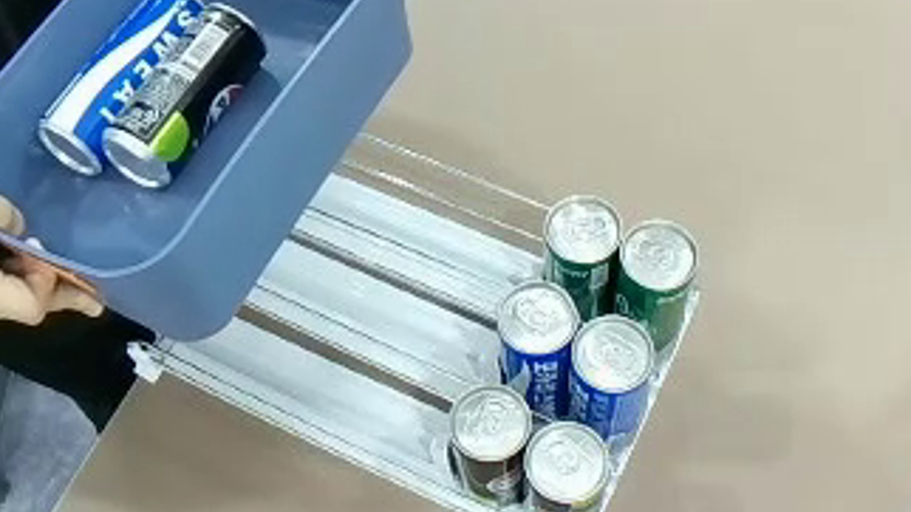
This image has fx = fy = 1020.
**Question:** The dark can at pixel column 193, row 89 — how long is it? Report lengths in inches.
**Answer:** Roughly 4.9 inches.

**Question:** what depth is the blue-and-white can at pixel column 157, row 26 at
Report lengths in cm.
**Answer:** Estimated at 62.2 centimetres.

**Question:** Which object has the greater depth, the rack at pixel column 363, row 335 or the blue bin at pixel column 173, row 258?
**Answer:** Looks like the rack.

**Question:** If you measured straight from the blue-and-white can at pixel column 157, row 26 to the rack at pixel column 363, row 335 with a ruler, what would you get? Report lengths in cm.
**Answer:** Approximately 29.5 centimetres.

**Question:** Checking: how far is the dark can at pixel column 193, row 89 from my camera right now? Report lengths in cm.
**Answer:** Roughly 60.3 centimetres from the viewpoint.

